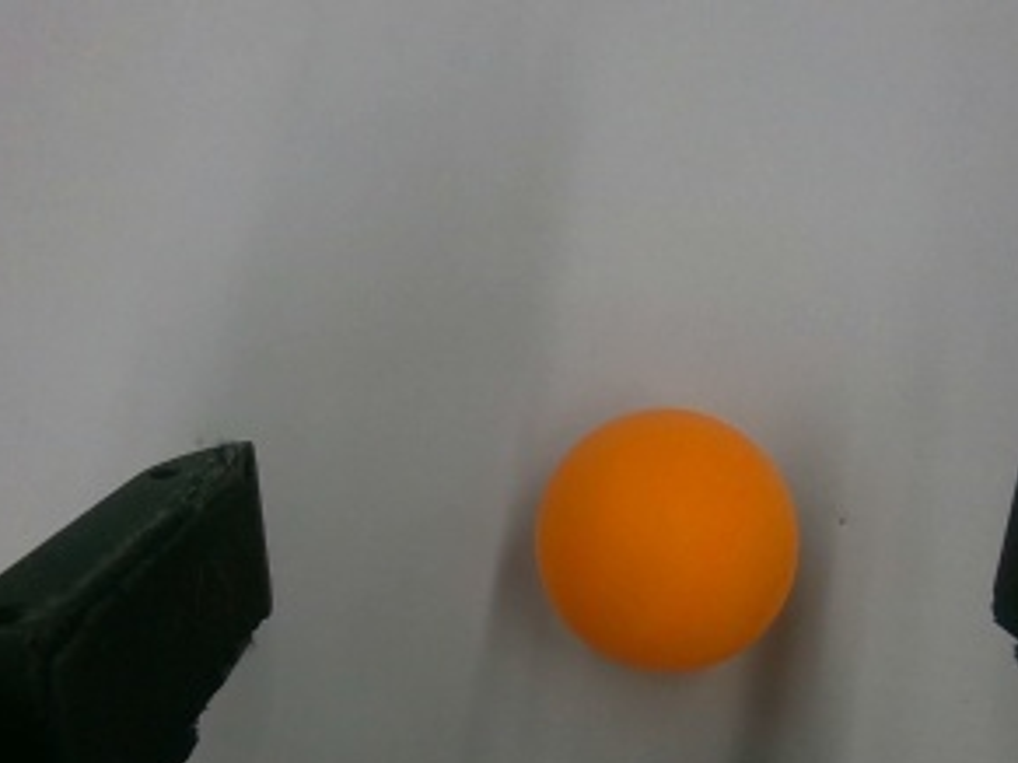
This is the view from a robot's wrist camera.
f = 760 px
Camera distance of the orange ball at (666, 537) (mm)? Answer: About 106 mm.
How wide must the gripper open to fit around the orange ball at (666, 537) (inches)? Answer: About 1.5 in.
